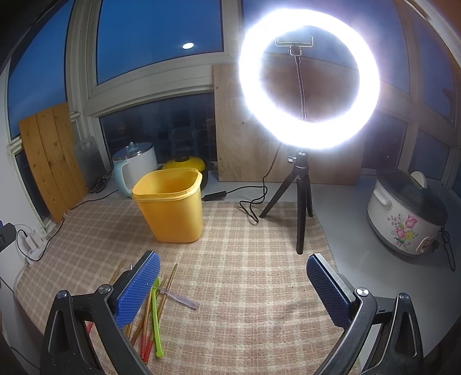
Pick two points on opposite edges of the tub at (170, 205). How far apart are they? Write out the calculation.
Actual size ≈ 17.3 cm
Edge pixels: (166, 169), (169, 243)
Apparent size = √((169 - 166)² + (243 - 169)²) = 74 px
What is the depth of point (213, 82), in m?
0.49
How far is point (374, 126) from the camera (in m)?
0.53
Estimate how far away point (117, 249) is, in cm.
37.2
